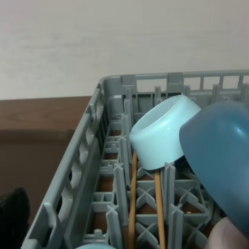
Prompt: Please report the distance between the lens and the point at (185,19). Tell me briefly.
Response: Somewhere near 532 mm.

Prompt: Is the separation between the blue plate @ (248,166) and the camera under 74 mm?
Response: No

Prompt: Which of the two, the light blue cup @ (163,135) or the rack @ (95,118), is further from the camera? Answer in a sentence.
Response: The rack is deeper.

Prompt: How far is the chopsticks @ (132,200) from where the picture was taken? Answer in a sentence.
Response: I'd say 280 mm.

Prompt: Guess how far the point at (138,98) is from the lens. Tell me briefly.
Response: Approximately 472 mm.

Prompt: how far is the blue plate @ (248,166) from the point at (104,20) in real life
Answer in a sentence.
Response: That's roughly 512 mm.

